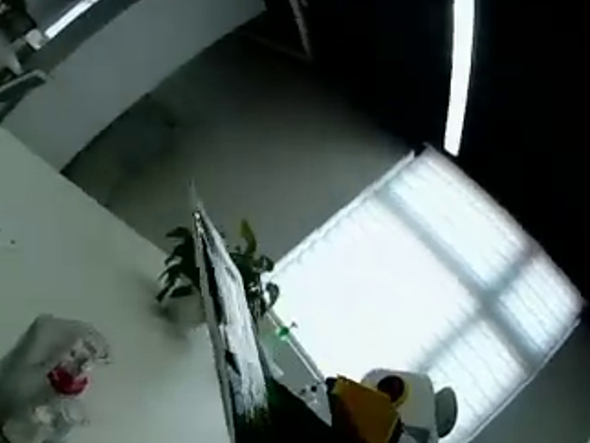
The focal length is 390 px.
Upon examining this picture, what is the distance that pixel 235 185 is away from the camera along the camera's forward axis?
310.3 cm

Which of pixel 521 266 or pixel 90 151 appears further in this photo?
pixel 90 151

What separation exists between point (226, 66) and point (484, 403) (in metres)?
3.817

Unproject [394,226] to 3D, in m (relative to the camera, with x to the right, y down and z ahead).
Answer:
(0.724, 0.015, 2.756)

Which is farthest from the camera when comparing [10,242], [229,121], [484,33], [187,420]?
[229,121]

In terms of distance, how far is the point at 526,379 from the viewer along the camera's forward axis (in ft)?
6.721

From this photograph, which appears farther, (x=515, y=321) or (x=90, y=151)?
(x=90, y=151)

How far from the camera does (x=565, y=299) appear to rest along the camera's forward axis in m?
2.243

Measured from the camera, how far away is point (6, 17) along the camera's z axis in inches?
95.81

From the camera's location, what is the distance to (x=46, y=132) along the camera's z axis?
2537 mm

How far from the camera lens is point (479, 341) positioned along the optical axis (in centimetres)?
225.9

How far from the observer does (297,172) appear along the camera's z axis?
3.058m

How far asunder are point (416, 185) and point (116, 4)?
106.72 inches

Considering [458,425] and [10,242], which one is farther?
[458,425]

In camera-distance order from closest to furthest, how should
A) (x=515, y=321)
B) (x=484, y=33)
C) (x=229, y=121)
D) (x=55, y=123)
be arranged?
(x=484, y=33) → (x=515, y=321) → (x=55, y=123) → (x=229, y=121)

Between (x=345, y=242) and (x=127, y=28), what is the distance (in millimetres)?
2289

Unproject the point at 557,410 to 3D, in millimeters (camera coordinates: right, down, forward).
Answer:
(1795, 1095, 1886)

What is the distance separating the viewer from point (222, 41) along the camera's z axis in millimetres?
4134

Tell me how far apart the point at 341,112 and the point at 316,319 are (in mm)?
1784

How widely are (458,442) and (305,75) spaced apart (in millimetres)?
3291

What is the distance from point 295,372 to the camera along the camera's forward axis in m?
2.344

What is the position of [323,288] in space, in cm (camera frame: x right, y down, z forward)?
(19.9, 45.5, 264.4)

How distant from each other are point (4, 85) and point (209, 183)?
1939 mm
